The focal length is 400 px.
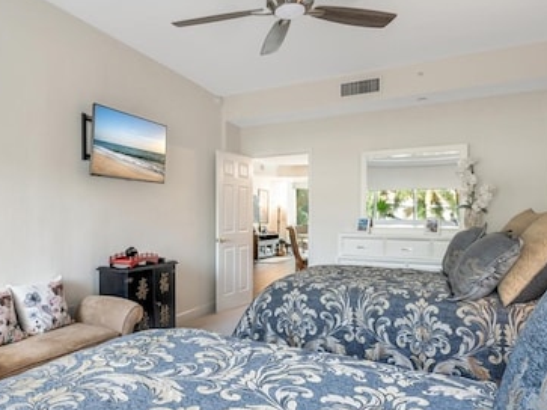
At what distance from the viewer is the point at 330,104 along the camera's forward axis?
4.99m

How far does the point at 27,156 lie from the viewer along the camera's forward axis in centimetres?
270

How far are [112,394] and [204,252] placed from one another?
4.06 metres

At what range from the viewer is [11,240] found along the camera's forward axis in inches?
101

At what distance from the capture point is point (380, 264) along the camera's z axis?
528 cm

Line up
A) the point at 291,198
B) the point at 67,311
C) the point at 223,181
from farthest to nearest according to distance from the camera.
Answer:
the point at 291,198 → the point at 223,181 → the point at 67,311

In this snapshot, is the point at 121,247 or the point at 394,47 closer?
the point at 121,247

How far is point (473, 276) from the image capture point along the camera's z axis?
242 centimetres

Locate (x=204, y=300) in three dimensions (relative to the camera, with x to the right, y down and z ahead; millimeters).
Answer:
(-891, 1194, 4922)

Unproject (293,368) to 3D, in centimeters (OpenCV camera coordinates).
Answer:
(5, 48, 122)

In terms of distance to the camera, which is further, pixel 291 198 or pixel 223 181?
pixel 291 198

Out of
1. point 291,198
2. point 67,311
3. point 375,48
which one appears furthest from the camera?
point 291,198

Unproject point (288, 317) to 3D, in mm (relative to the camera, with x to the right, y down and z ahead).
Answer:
(68, 693, 2530)

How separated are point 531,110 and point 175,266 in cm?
406

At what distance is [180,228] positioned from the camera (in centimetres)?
452

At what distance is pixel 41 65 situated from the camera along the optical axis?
283 centimetres

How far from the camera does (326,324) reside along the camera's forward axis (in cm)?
245

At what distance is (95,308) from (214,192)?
257cm

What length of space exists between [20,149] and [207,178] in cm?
263

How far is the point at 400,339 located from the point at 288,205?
34.3ft

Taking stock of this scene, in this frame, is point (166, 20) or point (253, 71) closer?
point (166, 20)

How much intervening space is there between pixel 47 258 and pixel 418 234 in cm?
414

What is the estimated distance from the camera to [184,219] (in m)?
4.61
